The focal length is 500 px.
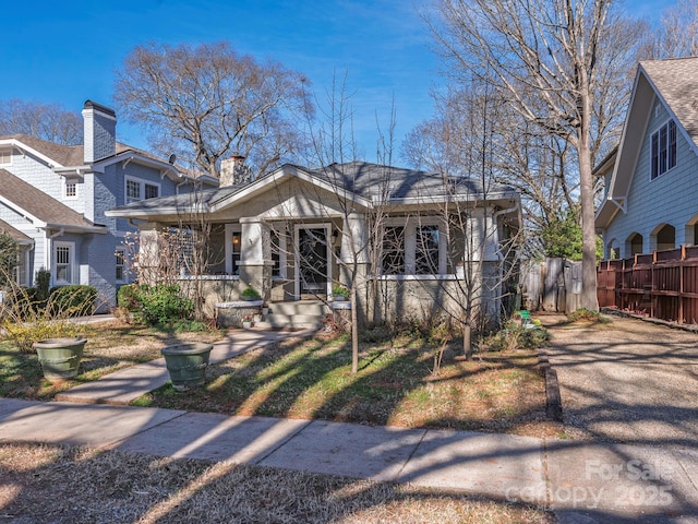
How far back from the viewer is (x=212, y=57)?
28.7 m

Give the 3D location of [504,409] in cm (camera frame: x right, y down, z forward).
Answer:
(161, 153, 516)

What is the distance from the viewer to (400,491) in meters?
3.44

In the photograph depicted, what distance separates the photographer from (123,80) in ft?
93.1

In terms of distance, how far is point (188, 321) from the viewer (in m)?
11.6

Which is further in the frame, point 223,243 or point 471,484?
point 223,243

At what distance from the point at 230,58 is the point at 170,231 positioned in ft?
63.6

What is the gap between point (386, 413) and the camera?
17.0 feet

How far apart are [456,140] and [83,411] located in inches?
769

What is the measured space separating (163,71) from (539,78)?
881 inches

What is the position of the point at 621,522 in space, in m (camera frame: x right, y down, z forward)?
(1.64, 1.56, 2.99)

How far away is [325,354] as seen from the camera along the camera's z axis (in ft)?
27.0

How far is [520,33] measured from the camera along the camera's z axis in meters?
13.3

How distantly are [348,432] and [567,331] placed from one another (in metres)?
7.58

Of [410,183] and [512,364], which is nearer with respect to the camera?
[512,364]

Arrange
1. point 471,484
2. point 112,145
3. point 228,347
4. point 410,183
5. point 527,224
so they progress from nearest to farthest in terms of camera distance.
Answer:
point 471,484, point 228,347, point 410,183, point 112,145, point 527,224

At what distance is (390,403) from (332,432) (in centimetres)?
98

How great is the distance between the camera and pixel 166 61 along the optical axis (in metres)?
28.3

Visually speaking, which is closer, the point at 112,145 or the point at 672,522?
the point at 672,522

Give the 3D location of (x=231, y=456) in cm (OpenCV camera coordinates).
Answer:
(-98, 163, 416)

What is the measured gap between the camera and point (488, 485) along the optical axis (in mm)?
3506

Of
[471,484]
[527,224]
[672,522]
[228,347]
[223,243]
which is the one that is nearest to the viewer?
[672,522]

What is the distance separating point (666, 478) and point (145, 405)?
5.12 meters
